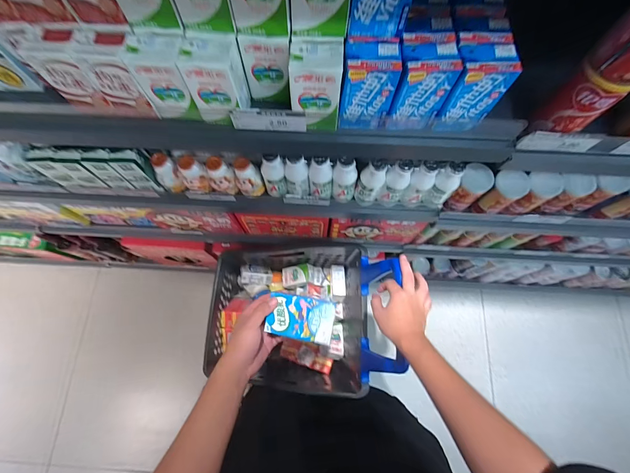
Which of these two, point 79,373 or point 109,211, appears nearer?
point 109,211

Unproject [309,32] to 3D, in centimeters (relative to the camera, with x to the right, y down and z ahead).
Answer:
(-0.7, -24.0, 36.1)

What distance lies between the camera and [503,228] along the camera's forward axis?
0.83 meters

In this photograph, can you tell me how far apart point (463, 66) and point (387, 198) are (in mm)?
327

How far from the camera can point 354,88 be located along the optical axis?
0.38 m

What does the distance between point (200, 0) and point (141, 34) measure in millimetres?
98

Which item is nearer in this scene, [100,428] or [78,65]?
[78,65]

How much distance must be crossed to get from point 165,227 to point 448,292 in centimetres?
115.8

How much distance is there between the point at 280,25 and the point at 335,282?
0.77 m

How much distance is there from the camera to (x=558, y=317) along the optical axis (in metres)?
1.32

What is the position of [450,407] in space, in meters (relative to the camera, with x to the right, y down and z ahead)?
(0.181, 0.229, 0.428)

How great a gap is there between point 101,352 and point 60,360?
153mm

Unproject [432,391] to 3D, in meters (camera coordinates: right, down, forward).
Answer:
(0.169, 0.222, 0.458)

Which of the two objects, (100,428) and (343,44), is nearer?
(343,44)

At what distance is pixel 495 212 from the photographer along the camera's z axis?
0.71m

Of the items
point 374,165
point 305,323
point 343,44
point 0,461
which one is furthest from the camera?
point 0,461

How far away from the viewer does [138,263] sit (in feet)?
4.36

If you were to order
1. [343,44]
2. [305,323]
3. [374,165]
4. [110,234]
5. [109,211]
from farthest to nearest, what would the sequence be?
[110,234]
[109,211]
[374,165]
[305,323]
[343,44]

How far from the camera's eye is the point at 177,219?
0.88 m

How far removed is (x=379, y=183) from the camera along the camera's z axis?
0.62m

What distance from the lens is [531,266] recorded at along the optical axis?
1083 mm

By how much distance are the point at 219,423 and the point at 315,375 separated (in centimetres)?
57.0

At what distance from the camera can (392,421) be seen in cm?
58.7
